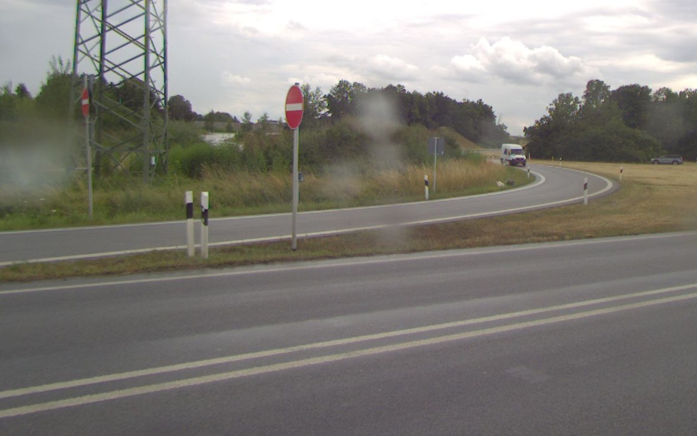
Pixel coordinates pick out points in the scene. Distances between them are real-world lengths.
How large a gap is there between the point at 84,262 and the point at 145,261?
842mm

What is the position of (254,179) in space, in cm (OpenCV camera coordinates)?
(-369, -149, 2452)

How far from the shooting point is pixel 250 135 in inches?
1268

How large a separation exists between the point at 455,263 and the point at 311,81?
3924 mm

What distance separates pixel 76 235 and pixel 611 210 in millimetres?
15430

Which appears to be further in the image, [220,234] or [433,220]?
[433,220]

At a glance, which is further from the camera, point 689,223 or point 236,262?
point 689,223

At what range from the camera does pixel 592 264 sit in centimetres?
884

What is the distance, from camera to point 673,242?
11198 millimetres

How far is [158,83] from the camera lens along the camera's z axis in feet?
84.5

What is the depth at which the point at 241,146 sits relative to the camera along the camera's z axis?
32.1 m

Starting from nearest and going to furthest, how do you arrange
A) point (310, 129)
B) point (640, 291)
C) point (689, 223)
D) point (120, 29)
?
1. point (640, 291)
2. point (689, 223)
3. point (120, 29)
4. point (310, 129)

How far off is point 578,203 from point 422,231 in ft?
34.0

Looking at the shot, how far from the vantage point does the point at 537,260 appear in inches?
369

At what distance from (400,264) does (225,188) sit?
50.5 ft

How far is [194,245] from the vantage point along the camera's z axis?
10.8 m

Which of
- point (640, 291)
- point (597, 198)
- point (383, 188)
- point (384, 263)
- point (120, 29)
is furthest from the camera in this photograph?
point (383, 188)

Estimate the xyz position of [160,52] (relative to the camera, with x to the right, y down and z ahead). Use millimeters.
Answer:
(-8079, -6899, 26471)

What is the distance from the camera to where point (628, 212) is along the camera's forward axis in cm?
1877

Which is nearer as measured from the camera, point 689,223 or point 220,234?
point 220,234

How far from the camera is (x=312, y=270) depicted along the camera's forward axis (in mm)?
8787

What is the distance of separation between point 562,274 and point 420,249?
289 centimetres

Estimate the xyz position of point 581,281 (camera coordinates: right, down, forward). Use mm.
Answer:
(3040, 802, 7664)
